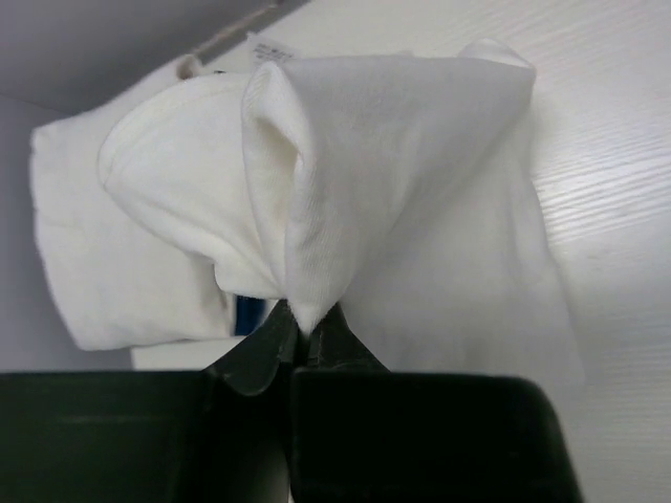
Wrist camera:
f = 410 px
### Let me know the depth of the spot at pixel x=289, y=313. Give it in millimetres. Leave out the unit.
118

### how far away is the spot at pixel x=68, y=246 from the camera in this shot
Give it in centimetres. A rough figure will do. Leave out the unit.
38

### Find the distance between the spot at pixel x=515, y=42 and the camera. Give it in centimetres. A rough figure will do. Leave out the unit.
27

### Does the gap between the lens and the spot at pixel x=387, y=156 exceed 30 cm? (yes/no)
no

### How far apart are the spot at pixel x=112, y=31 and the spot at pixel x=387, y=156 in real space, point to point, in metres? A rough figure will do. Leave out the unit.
0.36

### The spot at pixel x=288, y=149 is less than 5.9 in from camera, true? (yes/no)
yes

